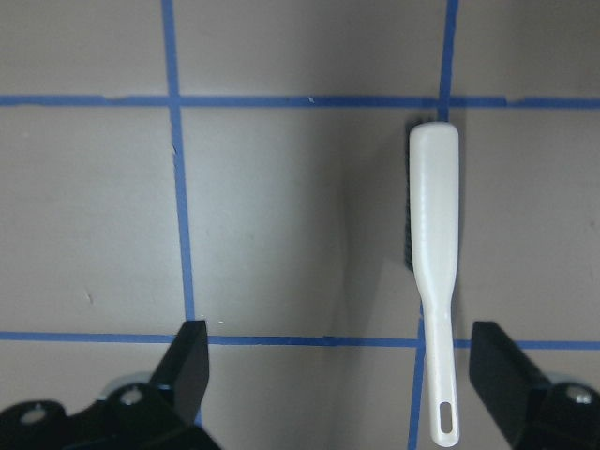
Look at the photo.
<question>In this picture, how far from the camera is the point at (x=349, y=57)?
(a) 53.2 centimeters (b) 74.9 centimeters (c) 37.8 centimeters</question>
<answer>c</answer>
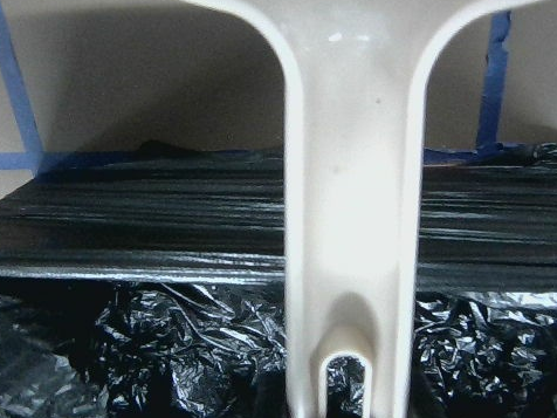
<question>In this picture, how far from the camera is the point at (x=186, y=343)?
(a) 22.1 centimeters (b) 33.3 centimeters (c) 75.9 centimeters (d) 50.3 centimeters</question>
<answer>b</answer>
